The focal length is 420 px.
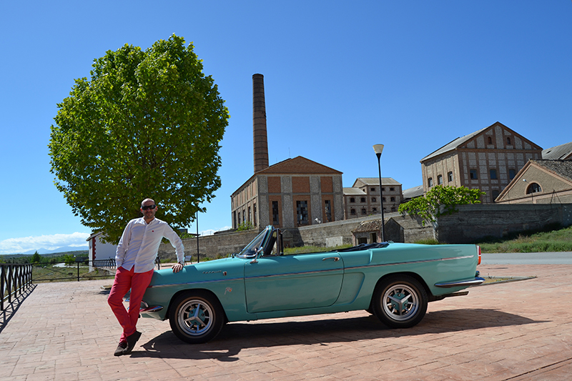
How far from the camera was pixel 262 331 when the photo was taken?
577 cm

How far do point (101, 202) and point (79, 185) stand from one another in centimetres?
91

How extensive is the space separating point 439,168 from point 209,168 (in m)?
55.0

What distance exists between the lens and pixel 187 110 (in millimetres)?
14062

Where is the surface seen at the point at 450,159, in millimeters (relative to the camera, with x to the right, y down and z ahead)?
(23957, -4573, 60750)

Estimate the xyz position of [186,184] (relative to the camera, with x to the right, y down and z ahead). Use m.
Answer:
(-3.62, -0.24, 15.27)

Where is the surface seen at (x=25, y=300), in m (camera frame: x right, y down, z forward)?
(-7.85, 3.32, 12.59)

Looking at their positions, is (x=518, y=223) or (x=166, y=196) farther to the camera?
(x=518, y=223)

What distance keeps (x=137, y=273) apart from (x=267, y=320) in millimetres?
2554

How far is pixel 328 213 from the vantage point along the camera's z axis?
59125mm

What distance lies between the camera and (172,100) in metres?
13.8

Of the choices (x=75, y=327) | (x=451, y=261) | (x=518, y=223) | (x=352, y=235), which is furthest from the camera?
(x=352, y=235)

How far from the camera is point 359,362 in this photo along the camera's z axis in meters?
3.84

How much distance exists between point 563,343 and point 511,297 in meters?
3.67

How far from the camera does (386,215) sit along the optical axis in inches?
1467

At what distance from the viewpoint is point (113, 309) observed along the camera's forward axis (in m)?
4.91

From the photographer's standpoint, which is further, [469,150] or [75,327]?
[469,150]

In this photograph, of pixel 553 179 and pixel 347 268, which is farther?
pixel 553 179

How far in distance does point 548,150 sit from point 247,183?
47712mm

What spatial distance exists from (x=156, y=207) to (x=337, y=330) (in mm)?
2841

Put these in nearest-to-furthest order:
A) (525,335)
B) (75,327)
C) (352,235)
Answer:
(525,335), (75,327), (352,235)

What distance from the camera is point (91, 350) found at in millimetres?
5129

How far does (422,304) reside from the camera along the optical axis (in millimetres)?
5324
